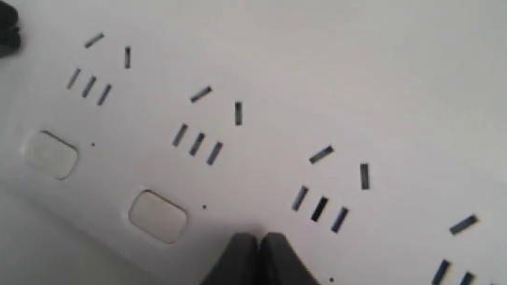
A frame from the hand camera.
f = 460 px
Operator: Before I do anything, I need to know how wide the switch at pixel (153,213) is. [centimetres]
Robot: Close to 1.1 centimetres.
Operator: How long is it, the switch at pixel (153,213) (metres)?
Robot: 0.017 metres.
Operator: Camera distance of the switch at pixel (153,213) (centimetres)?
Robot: The switch at pixel (153,213) sits about 13.9 centimetres away.
